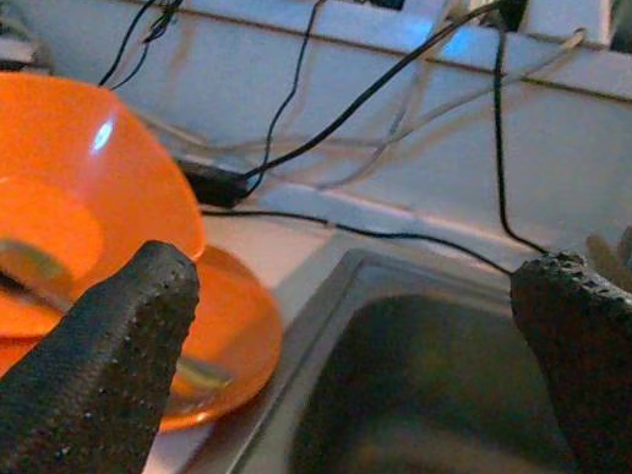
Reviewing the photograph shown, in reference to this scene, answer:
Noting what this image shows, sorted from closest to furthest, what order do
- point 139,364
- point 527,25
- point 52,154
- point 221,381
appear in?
1. point 139,364
2. point 221,381
3. point 52,154
4. point 527,25

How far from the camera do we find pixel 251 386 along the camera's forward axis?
0.249 metres

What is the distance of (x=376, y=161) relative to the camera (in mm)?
536

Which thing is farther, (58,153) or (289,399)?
(58,153)

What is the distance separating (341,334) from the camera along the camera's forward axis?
0.362 meters

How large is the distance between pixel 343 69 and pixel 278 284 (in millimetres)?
242

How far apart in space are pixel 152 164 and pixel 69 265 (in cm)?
9.0

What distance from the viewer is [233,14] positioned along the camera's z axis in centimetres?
52.7

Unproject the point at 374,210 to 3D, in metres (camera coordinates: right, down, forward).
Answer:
(0.065, -0.031, 0.553)

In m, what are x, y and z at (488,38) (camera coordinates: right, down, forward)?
(0.164, -0.189, 0.463)

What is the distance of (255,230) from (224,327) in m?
0.216

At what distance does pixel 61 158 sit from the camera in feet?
1.144

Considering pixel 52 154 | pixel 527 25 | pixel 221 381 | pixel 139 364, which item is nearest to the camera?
pixel 139 364

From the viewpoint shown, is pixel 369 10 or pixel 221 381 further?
pixel 369 10

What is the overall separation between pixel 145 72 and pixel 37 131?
10.81 inches

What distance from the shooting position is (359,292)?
433 millimetres

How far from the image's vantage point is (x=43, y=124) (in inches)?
13.41

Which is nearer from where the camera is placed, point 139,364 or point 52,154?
point 139,364

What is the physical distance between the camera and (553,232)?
0.498 m

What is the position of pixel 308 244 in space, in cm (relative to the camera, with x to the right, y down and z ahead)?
(-0.8, 0.7, 50.8)

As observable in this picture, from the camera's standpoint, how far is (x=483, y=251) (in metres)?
0.528

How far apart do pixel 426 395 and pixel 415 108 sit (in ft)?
0.935

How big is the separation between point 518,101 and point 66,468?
19.64 inches
